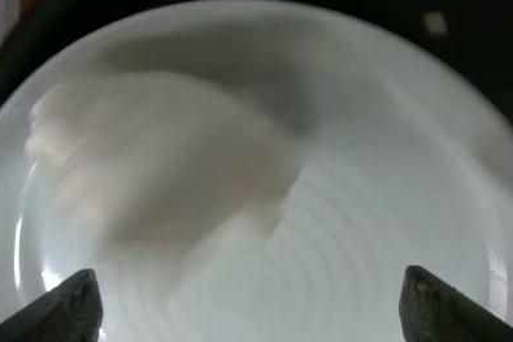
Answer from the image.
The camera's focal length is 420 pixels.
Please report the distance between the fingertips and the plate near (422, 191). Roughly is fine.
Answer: about 7 centimetres
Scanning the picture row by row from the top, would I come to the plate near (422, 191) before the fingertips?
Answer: yes
